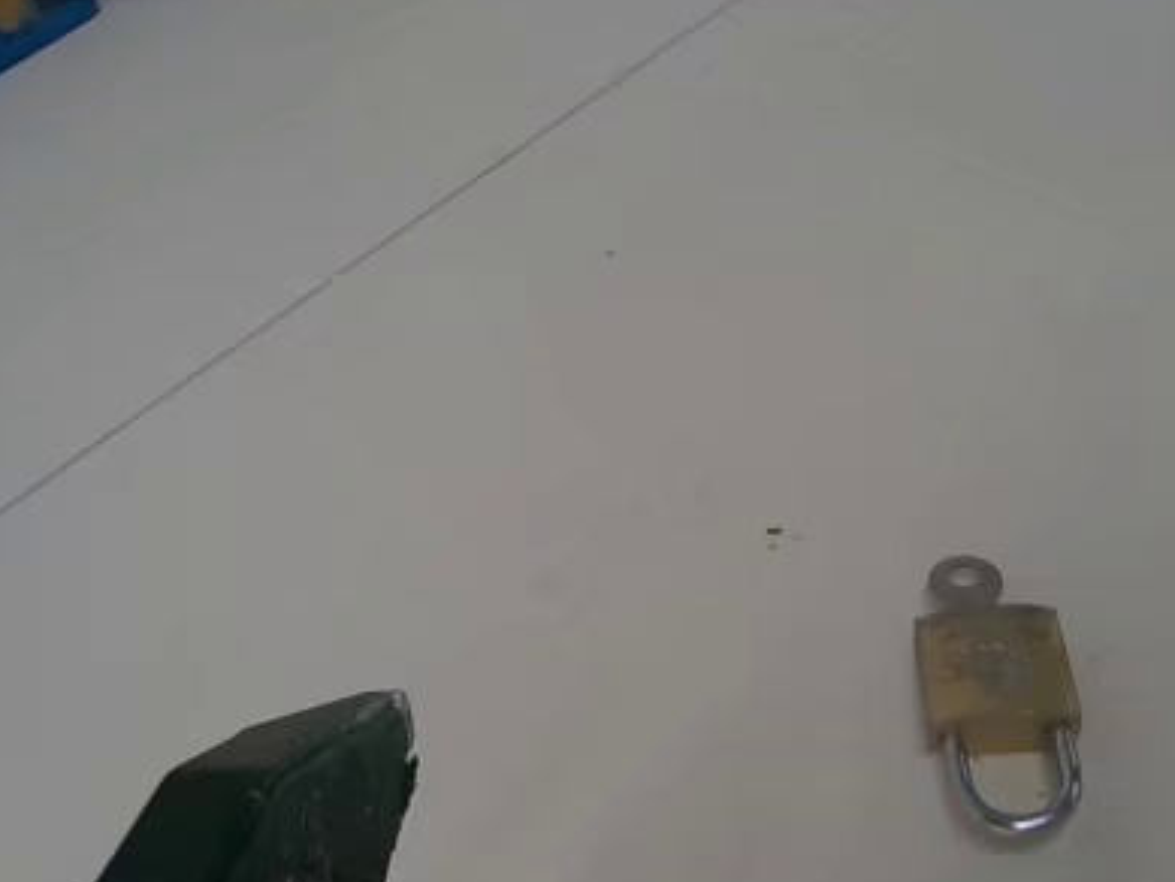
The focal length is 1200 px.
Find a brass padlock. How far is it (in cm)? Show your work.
Position in the image: (998, 681)
Opposite edges: (927, 711), (1072, 682)
Apparent size = √((1072 - 927)² + (711 - 682)²) = 148 px
True size ≈ 2.2 cm
Depth = focal length × true size / apparent size = 1200 × 2.2 / 148 = 17.8 cm
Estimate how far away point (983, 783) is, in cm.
18.1
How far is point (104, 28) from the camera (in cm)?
47.2
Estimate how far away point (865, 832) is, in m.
0.178
